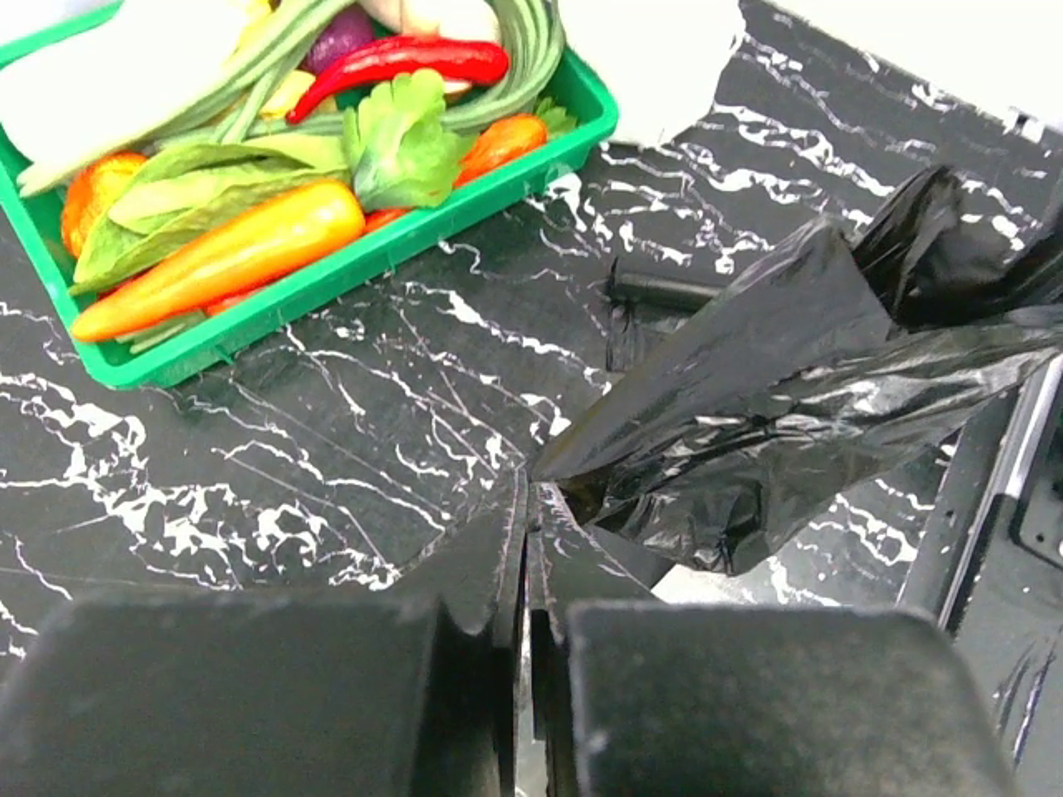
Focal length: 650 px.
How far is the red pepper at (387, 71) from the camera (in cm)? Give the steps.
Physical size ≈ 13.6 cm
Edge pixels: (310, 87), (501, 48)
Size in the image = √((501 − 310)² + (87 − 48)²) = 195 px
Depth = focal length × physical size / size in the image = 650 × 13.6 / 195 = 45.3 cm
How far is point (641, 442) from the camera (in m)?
0.14
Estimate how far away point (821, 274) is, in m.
0.14
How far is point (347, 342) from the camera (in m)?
0.45
